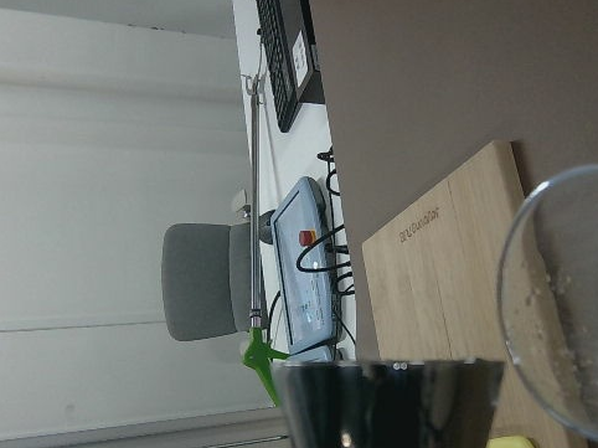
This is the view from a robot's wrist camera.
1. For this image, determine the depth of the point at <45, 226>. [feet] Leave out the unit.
8.0
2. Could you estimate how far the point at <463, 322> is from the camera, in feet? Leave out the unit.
1.5
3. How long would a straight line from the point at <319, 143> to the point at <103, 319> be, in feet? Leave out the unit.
5.5
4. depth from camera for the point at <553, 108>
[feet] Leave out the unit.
1.3
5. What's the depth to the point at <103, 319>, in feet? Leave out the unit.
7.9
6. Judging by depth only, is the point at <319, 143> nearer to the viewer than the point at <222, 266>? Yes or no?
yes
